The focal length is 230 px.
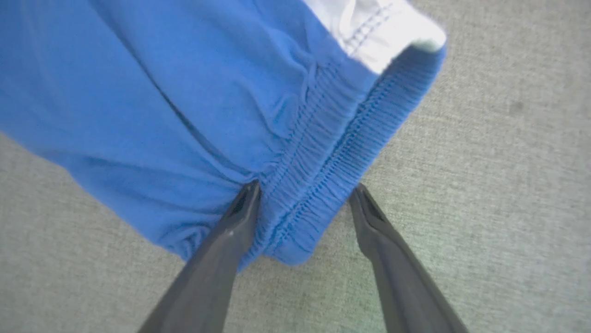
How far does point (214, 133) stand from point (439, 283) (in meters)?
0.114

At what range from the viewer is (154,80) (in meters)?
0.098

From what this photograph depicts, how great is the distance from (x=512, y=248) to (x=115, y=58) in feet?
0.622

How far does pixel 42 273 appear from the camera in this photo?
0.356 ft

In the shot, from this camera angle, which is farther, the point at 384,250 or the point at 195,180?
the point at 195,180

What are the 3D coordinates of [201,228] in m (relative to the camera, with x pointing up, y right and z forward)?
(-0.028, -0.041, 0.101)

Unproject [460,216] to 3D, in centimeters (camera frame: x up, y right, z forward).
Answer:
(-2.1, 6.9, 9.4)

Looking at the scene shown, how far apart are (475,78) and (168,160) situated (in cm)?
13.8

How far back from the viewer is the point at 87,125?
0.323 ft

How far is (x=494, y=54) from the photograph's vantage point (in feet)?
0.318

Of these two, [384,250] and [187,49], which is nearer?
[384,250]

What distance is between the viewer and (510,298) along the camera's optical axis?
9.2 centimetres

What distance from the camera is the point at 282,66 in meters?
0.094

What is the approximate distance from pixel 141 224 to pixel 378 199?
10.4 centimetres

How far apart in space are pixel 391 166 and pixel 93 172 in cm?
13.3

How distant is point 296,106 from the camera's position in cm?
9.5

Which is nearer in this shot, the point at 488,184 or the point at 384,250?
the point at 384,250

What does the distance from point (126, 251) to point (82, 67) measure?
3.39 inches

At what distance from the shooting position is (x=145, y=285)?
0.104 m

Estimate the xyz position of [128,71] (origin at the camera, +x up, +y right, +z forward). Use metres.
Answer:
(0.041, -0.073, 0.098)

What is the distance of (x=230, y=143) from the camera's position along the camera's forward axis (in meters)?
0.098
